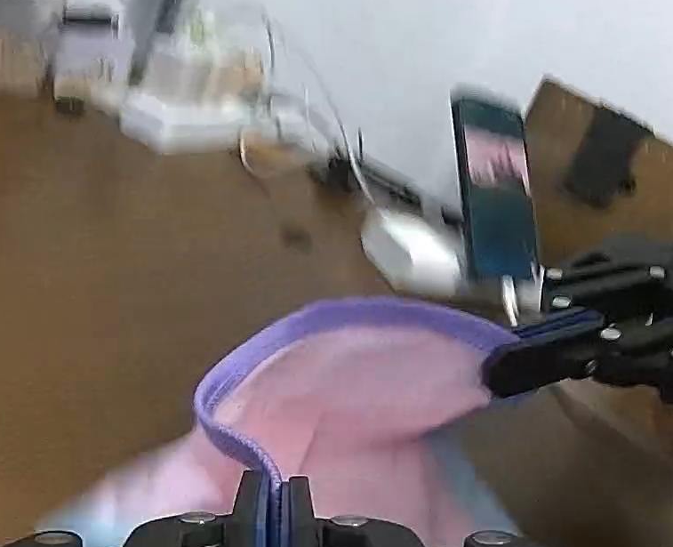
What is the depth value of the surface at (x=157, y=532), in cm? Roughly 9.3 cm.
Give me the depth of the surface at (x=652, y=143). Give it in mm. Roughly 923 mm.
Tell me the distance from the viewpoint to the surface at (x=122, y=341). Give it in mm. Roughly 298 mm.
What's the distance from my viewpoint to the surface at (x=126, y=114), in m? Roughly 0.534 m.
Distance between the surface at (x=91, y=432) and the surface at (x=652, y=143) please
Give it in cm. Roughly 93.9 cm.
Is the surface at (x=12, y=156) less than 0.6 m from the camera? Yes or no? Yes.
